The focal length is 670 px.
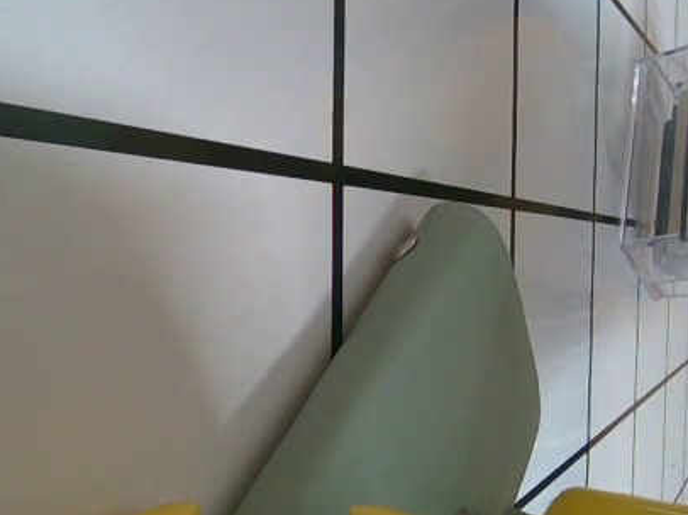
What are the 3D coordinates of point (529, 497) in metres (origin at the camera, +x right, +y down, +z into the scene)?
(0.065, 0.084, 0.240)

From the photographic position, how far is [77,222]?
83 millimetres

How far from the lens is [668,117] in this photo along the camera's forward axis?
364mm

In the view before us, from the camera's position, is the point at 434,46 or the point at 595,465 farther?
the point at 595,465

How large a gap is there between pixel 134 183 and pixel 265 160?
0.030 m

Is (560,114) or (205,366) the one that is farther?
(560,114)

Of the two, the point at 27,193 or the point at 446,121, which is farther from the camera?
the point at 446,121

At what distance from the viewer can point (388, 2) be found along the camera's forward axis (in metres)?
0.152

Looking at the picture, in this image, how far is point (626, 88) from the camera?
351mm

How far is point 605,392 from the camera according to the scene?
32.8 centimetres

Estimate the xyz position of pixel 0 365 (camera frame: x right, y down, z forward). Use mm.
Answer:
(-40, 13, 74)

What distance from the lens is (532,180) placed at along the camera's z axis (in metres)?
0.234

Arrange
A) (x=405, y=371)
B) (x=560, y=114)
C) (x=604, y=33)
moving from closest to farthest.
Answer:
1. (x=405, y=371)
2. (x=560, y=114)
3. (x=604, y=33)

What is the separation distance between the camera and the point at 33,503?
77mm

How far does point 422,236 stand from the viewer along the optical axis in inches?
5.81

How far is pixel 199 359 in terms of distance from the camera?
10.2cm

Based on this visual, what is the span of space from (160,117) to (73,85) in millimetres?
15

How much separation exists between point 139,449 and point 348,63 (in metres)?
0.086

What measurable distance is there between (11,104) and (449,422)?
4.00 inches

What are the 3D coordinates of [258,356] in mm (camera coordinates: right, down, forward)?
(-15, 17, 114)

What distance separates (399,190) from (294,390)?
0.185 feet

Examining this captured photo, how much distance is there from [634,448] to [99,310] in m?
0.373

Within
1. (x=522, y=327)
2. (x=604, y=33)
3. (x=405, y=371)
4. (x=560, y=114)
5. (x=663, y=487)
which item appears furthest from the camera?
(x=663, y=487)
